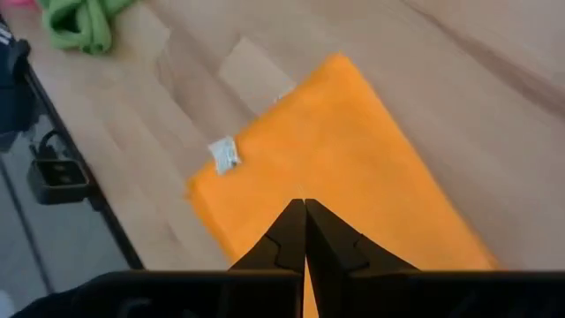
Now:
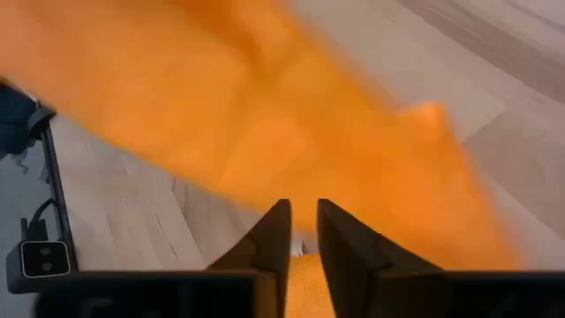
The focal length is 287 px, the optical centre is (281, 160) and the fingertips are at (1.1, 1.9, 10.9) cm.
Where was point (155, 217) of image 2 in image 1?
[151, 113]
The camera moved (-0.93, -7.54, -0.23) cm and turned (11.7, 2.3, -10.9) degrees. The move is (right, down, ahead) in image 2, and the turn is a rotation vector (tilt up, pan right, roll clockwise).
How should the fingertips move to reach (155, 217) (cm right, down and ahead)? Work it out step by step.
In image 1: (151, 113)
Lens distortion: small
Corrected for the turn = (151, 113) rotated by (-11.7, -2.3, 10.9) degrees = (146, 147)
Parallax in y = 147 - 217 = -70 px
Pixels from centre = 147 - 160 = -13 px
Depth = (focal length * move down - pixels from centre * move ahead) / parallax = (287 * (-7.54) - (-13) * (-0.23)) / (-70) = (-2163.98 - 2.99) / (-70) = -2166.97 / (-70) = 31.0 cm
Right of the camera = (x - centre x) * depth / focal length = (155 - 281) * 31.0 / 287 = -13.6 cm
Down from the camera = (y - centre y) * depth / focal length = (217 - 160) * 31.0 / 287 = 6.2 cm
Offset = (right, down, depth) - fingertips = (-13.6, 6.2, 31.0) - (1.1, 1.9, 10.9) = (-14.7, 4.3, 20.1) cm
If I closed now, would that point be between the fingertips? no
